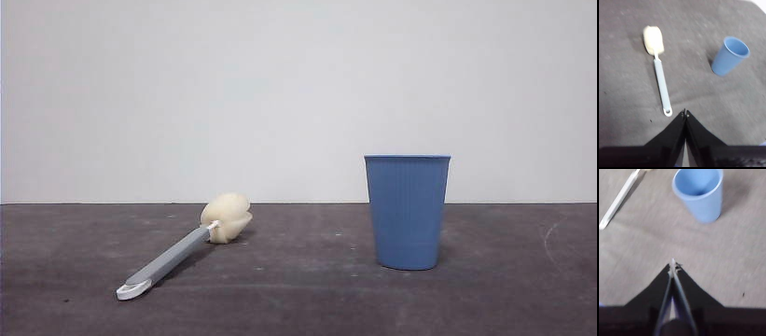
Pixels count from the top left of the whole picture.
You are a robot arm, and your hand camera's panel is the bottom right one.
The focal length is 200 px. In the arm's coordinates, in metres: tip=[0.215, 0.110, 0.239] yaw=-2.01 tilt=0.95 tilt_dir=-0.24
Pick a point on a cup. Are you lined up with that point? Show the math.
Cup: pixel (700, 190)
Spot straight below the gripper: (709, 318)
Gap right in the picture ≈ 0.008 m (measured parallel to the ground, though from here the point appears left of the landing spot)
Gap up in the picture ≈ 0.235 m
Picture right, in the arm's axes = (cos(yaw), sin(yaw)) = (cos(-2.01), sin(-2.01)) = (-0.425, -0.905)
Picture up, in the arm's axes = (-sin(yaw), cos(yaw)) = (0.905, -0.425)
Move = gap right × picture right + gap up × picture up = 0.008 × (-0.425, -0.905) + 0.235 × (0.905, -0.425) = (0.209, -0.107) m
Target = tip + move = (0.215, 0.110) + (0.209, -0.107) = (0.424, 0.003) m
Length of the move = √(0.209² + (-0.107)²) = 0.235 m
Lined up (within 0.02 m)? 0.235 ≥ 0.02, so no
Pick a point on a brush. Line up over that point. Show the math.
Brush: pixel (630, 179)
Spot straight below the gripper: (709, 318)
Gap right in the picture ≈ -0.169 m
Gap up in the picture ≈ 0.333 m
Picture right, in the arm's axes = (cos(yaw), sin(yaw)) = (cos(-2.01), sin(-2.01)) = (-0.425, -0.905)
Picture up, in the arm's axes = (-sin(yaw), cos(yaw)) = (0.905, -0.425)
Move = gap right × picture right + gap up × picture up = -0.169 × (-0.425, -0.905) + 0.333 × (0.905, -0.425) = (0.373, 0.011) m
Target = tip + move = (0.215, 0.110) + (0.373, 0.011) = (0.588, 0.121) m
Length of the move = √(0.373² + 0.011²) = 0.373 m
Lined up before moving (within 0.02 m)? 0.373 ≥ 0.02, so no
